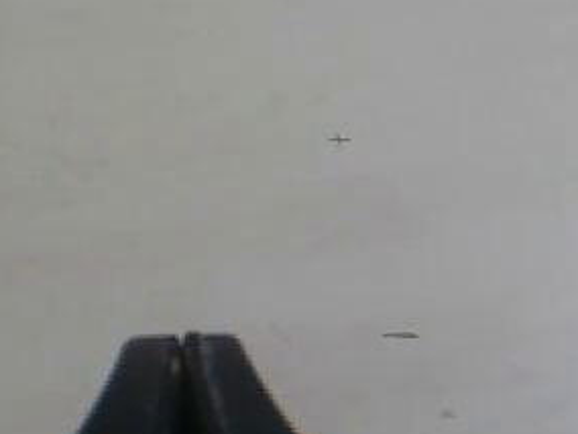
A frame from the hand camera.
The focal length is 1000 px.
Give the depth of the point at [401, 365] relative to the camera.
Relative to the camera, the point at [401, 365] sits at a depth of 35.1 cm.
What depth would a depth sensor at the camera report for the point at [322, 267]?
The distance from the camera to the point at [322, 267] comes out to 37.4 cm.
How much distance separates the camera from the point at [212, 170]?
The range from the camera to the point at [212, 170] is 39.7 cm.
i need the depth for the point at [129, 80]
The distance from the camera to the point at [129, 80] comes out to 42.5 cm.
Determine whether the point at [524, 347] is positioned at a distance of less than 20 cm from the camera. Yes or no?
no
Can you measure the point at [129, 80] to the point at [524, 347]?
A string stretched from the point at [129, 80] to the point at [524, 347] would measure 19.0 cm.
